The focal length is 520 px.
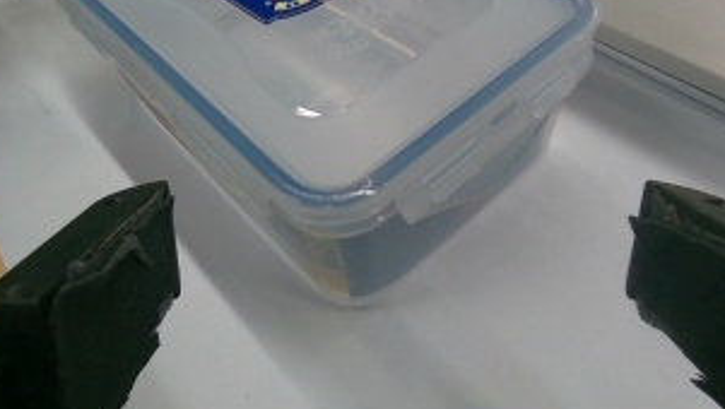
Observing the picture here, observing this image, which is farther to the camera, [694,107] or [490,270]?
[694,107]

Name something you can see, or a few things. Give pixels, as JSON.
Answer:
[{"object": "box", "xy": [331, 68]}]

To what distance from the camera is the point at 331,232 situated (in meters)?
0.14

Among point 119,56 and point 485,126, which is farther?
point 119,56

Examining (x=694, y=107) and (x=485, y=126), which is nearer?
(x=485, y=126)

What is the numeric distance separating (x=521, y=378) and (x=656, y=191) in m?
0.09

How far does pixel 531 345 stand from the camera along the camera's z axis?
169mm

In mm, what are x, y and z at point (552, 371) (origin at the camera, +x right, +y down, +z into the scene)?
(58, 51, 163)

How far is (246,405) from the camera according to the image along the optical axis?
0.548ft

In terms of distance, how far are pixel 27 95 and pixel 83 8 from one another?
0.344 ft

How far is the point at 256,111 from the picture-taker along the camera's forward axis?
15.5cm

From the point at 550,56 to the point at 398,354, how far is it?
0.344ft

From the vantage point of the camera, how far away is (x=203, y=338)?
0.18m

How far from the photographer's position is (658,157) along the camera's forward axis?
206 mm

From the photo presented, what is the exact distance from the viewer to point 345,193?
13.5cm

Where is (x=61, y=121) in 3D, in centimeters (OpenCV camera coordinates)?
(-15.0, -4.1, 25.5)

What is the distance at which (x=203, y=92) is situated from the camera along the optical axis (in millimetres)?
161

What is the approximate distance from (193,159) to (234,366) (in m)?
0.10
